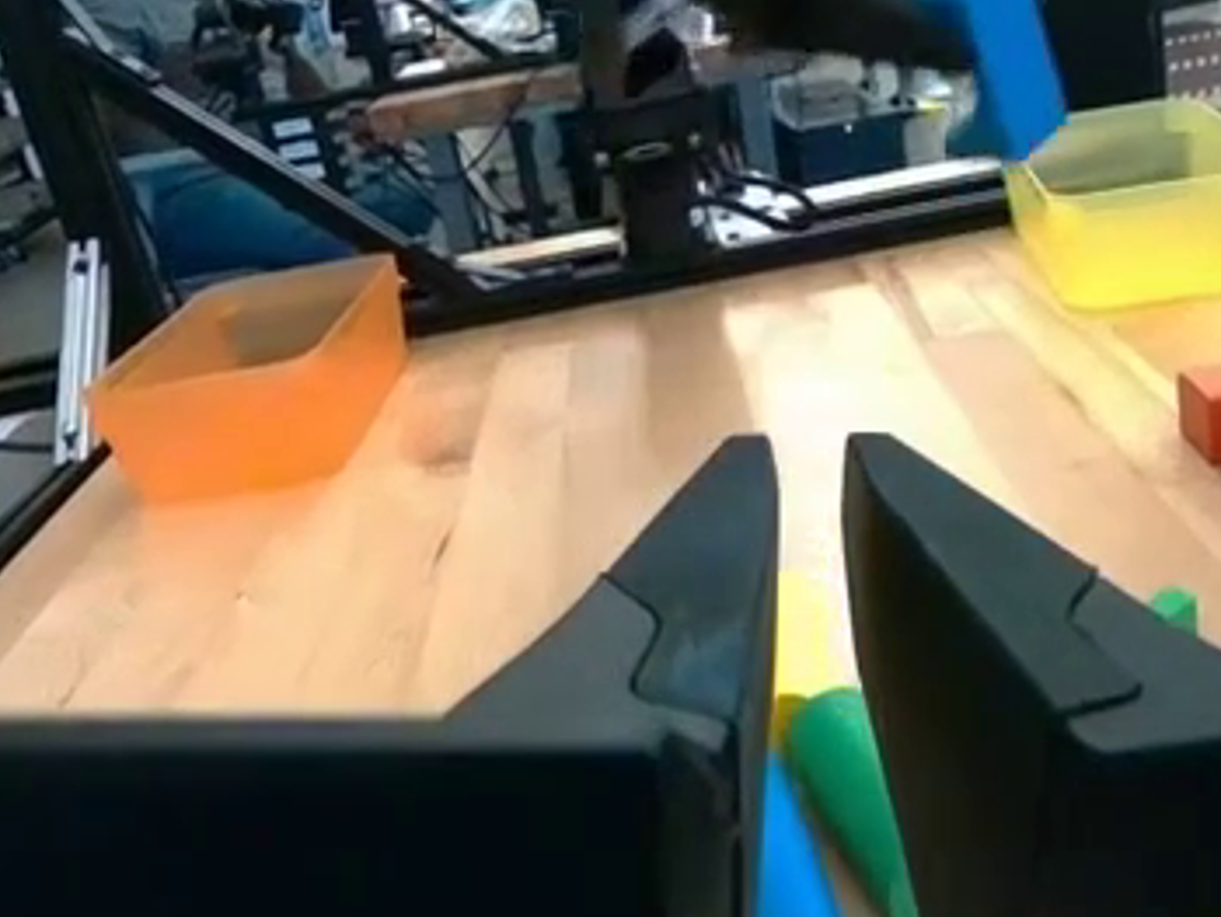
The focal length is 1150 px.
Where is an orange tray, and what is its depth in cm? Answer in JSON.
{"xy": [242, 399], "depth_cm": 56.6}
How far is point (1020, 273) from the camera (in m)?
0.683
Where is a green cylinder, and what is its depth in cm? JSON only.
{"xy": [828, 730], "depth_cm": 30.4}
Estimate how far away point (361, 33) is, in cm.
212.3
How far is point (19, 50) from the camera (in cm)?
68.1
